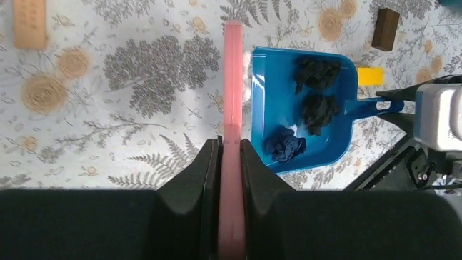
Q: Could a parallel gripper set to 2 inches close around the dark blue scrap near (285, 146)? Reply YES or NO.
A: YES.
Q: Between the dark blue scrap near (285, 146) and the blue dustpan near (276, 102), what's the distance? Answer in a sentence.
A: They're about 1.7 inches apart.
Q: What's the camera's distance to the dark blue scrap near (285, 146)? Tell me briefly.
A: Roughly 11.9 inches from the viewpoint.
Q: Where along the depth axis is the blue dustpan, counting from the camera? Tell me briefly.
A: Close to 12.0 inches.
